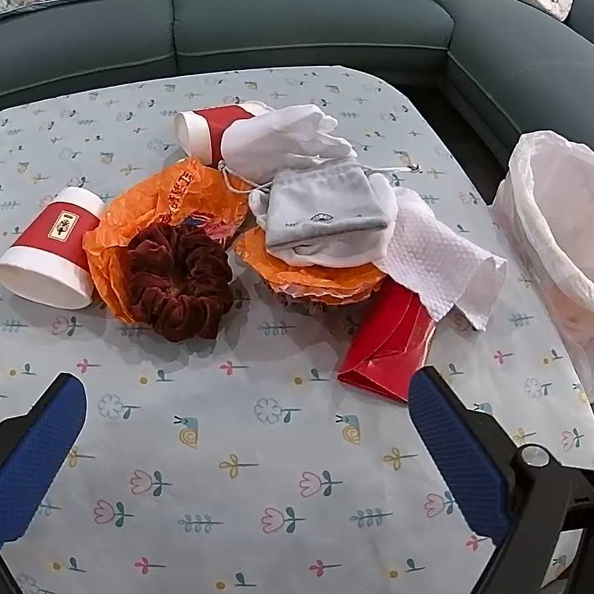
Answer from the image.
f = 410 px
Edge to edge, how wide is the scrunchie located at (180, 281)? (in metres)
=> roughly 0.069 metres
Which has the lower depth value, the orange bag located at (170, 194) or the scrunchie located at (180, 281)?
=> the scrunchie
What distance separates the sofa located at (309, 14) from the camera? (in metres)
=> roughly 0.795 metres
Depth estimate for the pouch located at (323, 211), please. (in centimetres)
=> roughly 27.0 centimetres
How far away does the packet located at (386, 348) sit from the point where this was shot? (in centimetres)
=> roughly 23.9 centimetres
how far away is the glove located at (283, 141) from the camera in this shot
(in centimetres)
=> roughly 30.8 centimetres
